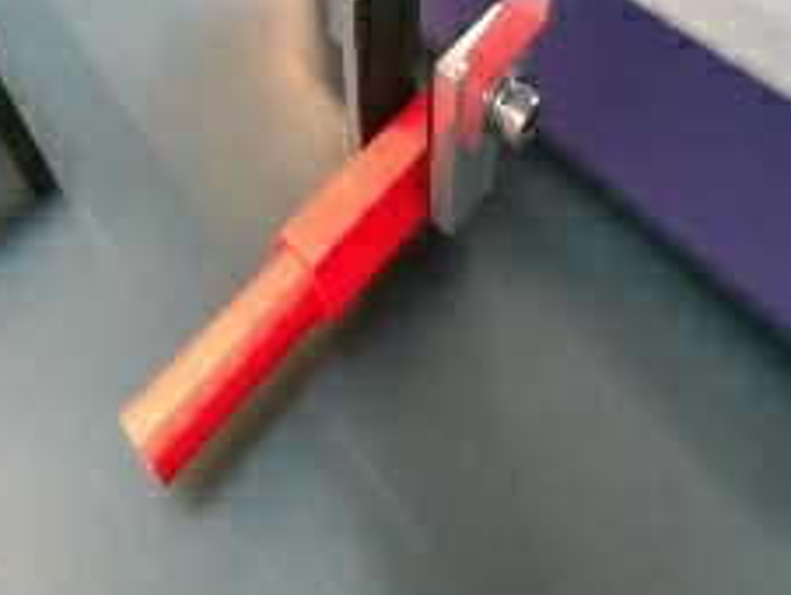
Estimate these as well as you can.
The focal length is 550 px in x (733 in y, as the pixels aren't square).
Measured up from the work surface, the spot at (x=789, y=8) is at 9.1 centimetres.
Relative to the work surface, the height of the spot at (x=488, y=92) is 4.8 centimetres.
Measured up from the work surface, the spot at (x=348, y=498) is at 0.0 centimetres.
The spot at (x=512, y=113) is 4.5 centimetres above the work surface.
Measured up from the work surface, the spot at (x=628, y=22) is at 4.3 centimetres.
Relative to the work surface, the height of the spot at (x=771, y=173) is 3.4 centimetres.
